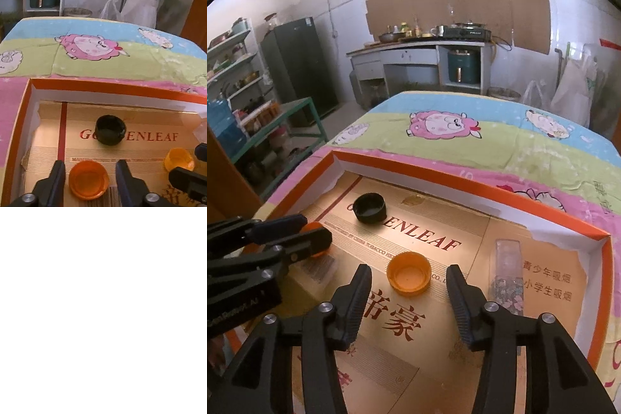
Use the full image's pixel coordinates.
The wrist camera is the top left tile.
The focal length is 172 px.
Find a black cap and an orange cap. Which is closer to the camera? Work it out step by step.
Black cap: at (110, 130), depth: about 16.7 cm
Orange cap: at (88, 183), depth: about 12.6 cm
Comparison: 12.6 < 16.7
Answer: orange cap
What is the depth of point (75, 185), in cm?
12.3
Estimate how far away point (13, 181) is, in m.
0.115
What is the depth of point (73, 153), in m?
0.153
